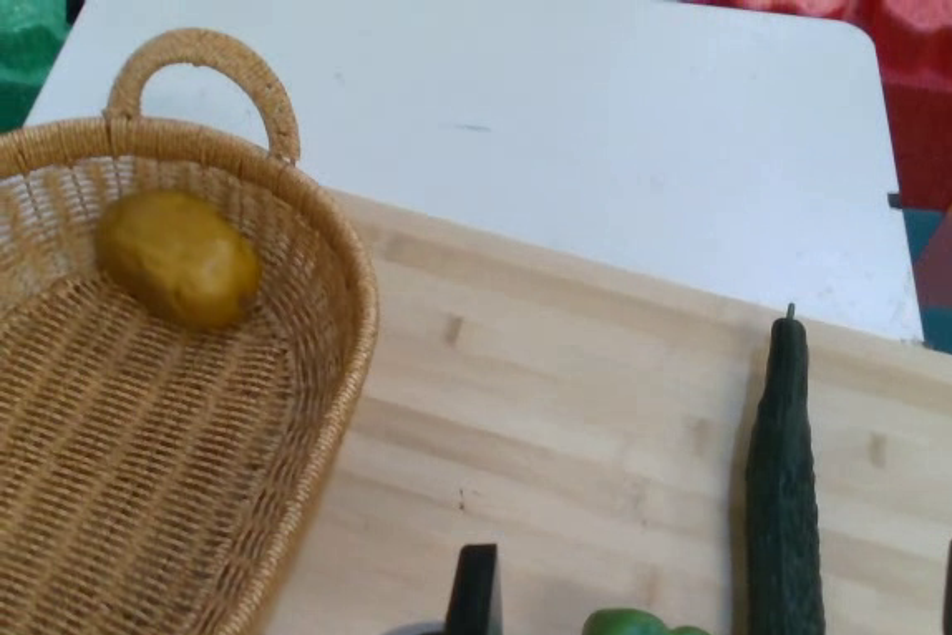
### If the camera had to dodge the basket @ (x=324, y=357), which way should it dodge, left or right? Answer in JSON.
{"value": "right"}

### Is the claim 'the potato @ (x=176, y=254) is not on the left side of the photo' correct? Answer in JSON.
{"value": "no"}

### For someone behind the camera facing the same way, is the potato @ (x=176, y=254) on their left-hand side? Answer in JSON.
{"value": "yes"}

